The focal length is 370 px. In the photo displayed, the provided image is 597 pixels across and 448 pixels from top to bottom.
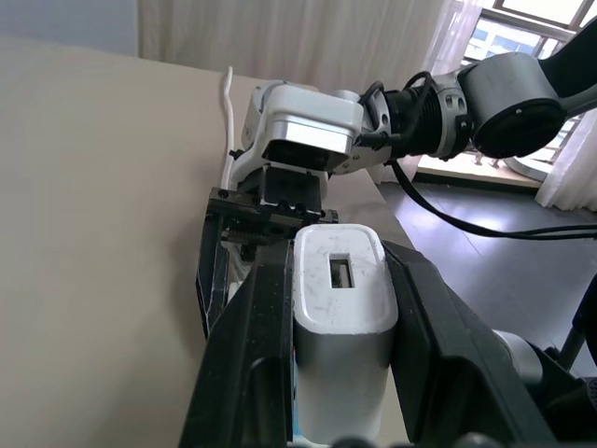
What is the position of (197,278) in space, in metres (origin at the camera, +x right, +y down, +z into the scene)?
(-0.051, 0.027, 0.186)

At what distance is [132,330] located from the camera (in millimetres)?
196

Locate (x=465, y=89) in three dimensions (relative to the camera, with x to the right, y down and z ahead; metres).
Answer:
(0.131, -0.107, 0.285)

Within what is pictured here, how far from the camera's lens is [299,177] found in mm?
215

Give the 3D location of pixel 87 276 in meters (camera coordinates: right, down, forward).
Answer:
(-0.127, 0.031, 0.219)

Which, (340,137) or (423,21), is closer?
(340,137)

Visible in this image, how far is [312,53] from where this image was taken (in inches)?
53.45

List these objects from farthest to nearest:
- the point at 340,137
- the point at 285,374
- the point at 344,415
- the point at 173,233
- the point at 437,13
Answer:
the point at 437,13, the point at 173,233, the point at 340,137, the point at 344,415, the point at 285,374

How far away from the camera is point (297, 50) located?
134.0 cm

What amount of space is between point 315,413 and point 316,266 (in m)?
0.037

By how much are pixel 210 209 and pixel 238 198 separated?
0.017 meters

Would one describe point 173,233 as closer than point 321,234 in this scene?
No

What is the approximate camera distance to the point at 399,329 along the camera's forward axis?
7.6 centimetres

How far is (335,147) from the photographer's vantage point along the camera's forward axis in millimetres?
168

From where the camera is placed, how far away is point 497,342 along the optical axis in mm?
64

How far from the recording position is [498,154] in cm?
29.0

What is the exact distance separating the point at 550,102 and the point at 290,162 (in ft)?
0.654

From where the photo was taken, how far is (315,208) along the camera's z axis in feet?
0.681

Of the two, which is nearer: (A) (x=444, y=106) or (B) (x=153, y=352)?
(B) (x=153, y=352)

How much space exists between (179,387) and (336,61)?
1404mm

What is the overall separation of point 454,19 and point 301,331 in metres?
1.748

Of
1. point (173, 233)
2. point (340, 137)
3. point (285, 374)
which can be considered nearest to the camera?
point (285, 374)
